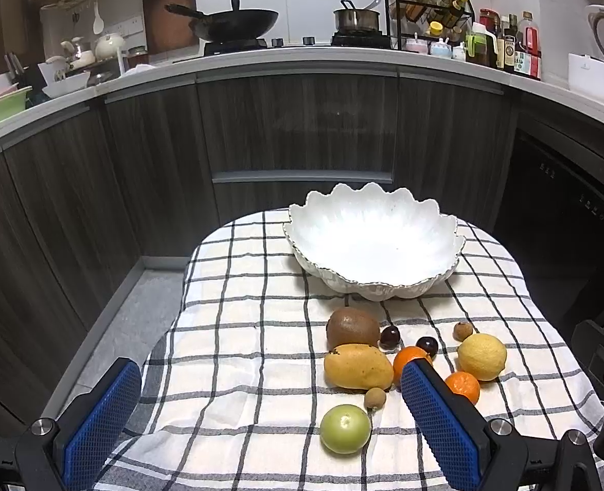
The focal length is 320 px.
Estimate the distance between the camera and the spot at pixel (x=301, y=34). [cm] Leave out the unit.
Answer:
119.8
Compute the depth of the spot at pixel (x=195, y=445) in camera coordinates. [cm] Leave out the unit.
Answer:
25.5
Which is nearer to the camera, would you say: the spot at pixel (x=169, y=219) or the spot at pixel (x=101, y=207)?
Answer:
spot at pixel (x=101, y=207)
Estimate how far from the lens the spot at pixel (x=262, y=141) is. [cm] Leave out the unit.
Answer:
93.8
Please report the distance between the lens and the spot at pixel (x=169, y=406). [cm] Leave out the unit.
Answer:
29.4
Would you say the spot at pixel (x=292, y=160) sits under 210 centimeters away from the camera?
Answer:
yes
Q: distance between the spot at pixel (x=195, y=445) and the spot at pixel (x=169, y=406)? [cm] Leave out the unit.
Answer:
6.1
